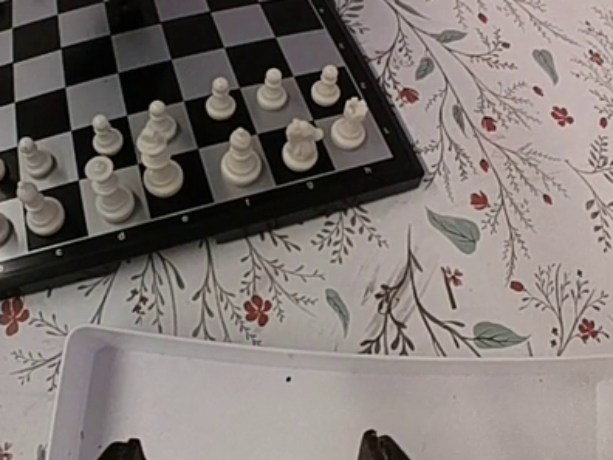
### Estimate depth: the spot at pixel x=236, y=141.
About 23.0 centimeters from the camera.

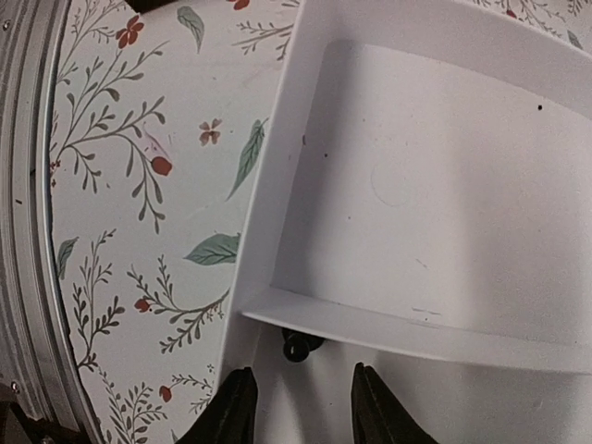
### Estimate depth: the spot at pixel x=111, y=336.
About 12.7 centimeters from the camera.

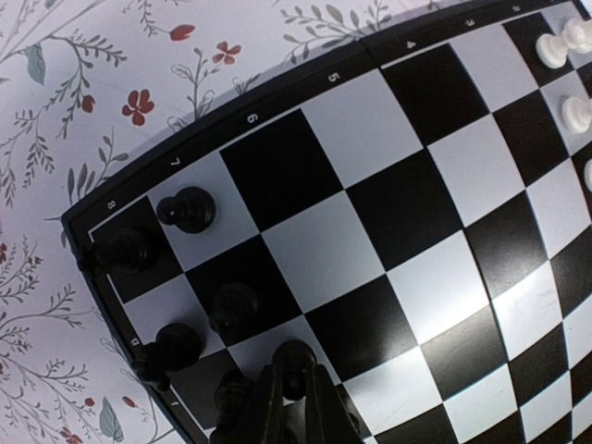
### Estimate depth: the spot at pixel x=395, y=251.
About 10.2 centimeters from the camera.

